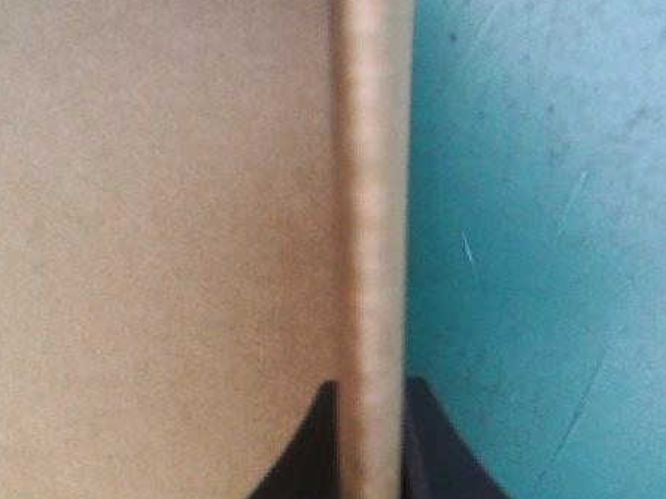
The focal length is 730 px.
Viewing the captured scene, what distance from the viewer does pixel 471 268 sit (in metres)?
0.203

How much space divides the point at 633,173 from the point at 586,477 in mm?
87

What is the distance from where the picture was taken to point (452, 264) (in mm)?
204

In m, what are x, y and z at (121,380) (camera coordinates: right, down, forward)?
(-0.054, 0.033, 0.191)

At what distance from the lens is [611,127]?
186mm

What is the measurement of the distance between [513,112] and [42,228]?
0.122 metres

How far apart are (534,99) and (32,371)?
5.81 inches

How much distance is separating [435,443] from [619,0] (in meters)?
0.132

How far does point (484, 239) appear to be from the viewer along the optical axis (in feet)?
0.657

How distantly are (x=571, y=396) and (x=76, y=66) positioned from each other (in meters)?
0.154

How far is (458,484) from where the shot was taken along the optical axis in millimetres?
86

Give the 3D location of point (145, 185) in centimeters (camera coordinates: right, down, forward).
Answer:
(-4.4, -1.5, 17.6)

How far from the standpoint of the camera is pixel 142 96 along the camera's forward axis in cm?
17.0

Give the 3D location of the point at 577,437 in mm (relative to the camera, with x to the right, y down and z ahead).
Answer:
(69, 53, 206)

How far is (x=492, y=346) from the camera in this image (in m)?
0.206

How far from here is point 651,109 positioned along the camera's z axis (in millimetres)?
183

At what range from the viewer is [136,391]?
0.191 m
